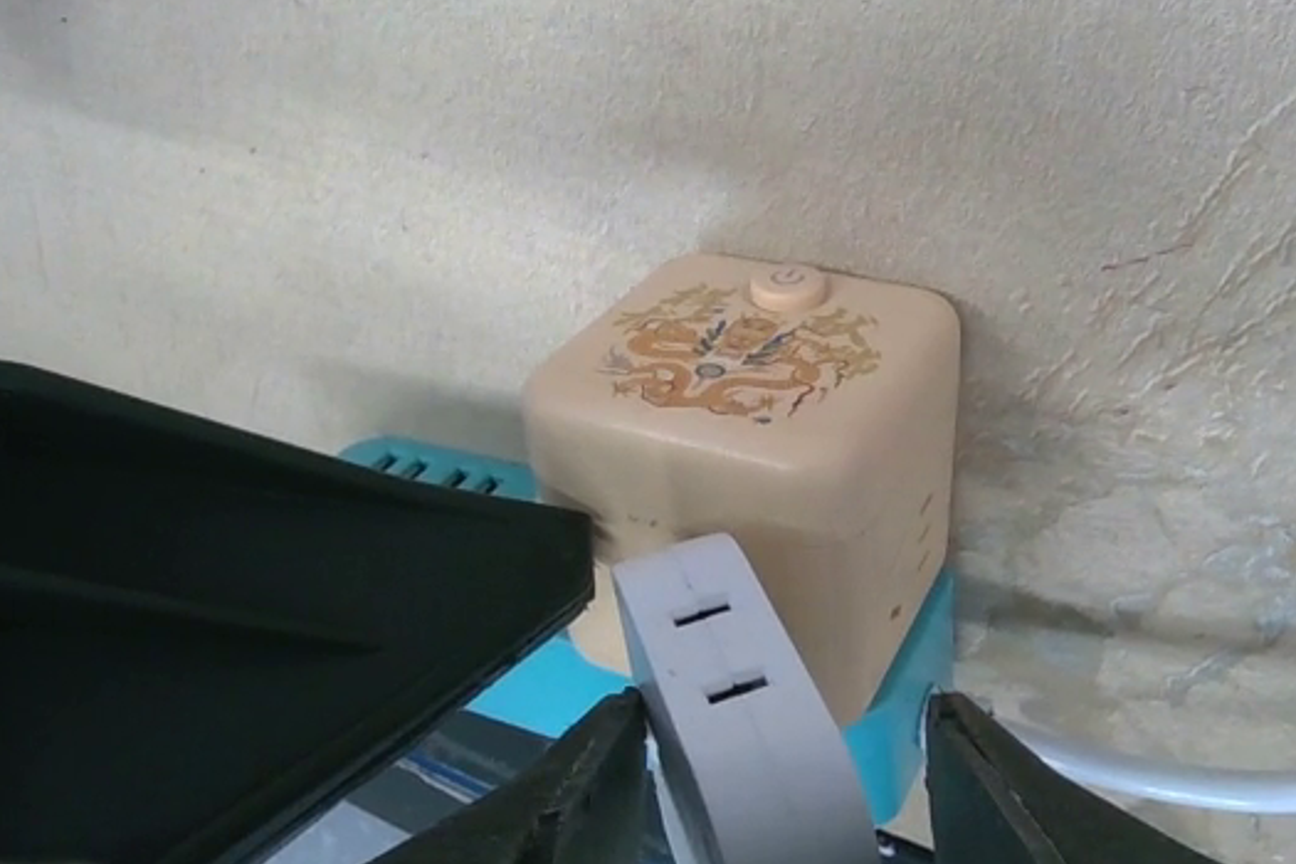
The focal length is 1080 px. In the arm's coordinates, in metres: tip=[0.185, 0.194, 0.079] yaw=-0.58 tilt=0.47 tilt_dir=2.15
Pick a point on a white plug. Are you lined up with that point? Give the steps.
White plug: at (771, 835)
Spot straight below the gripper: (827, 653)
Gap right in the image ≈ 0.011 m, ignoring height (the point only appears left of the landing spot because of the viewpoint)
Gap up in the image ≈ 0.013 m, ignoring height (the point only appears below the landing spot because of the viewpoint)
Image right, in the arm's axes = (cos(yaw), sin(yaw)) = (cos(-0.58), sin(-0.58)) = (0.836, -0.548)
Image up, in the arm's axes = (-sin(yaw), cos(yaw)) = (0.548, 0.836)
Move = gap right × image right + gap up × image up = 0.011 × (0.836, -0.548) + 0.013 × (0.548, 0.836) = (0.016, 0.005) m
Goal = tip + move = (0.185, 0.194) + (0.016, 0.005) = (0.201, 0.199) m
Distance to move = √(0.016² + 0.005²) = 0.017 m
Lined up (within 0.02 m)? 0.017 < 0.02, so yes
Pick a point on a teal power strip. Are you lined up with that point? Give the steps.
Teal power strip: at (554, 687)
Spot straight below the gripper: (827, 653)
Gap right in the image ≈ -0.064 m
Gap up in the image ≈ -0.045 m
Image right, in the arm's axes = (cos(yaw), sin(yaw)) = (cos(-0.58), sin(-0.58)) = (0.836, -0.548)
Image up, in the arm's axes = (-sin(yaw), cos(yaw)) = (0.548, 0.836)
Move = gap right × image right + gap up × image up = -0.064 × (0.836, -0.548) + (-0.045) × (0.548, 0.836) = (-0.078, -0.003) m
Goal = tip + move = (0.185, 0.194) + (-0.078, -0.003) = (0.107, 0.191) m
Distance to move = √((-0.078)² + (-0.003)²) = 0.078 m
Lined up (within 0.02 m)? 0.078 ≥ 0.02, so no
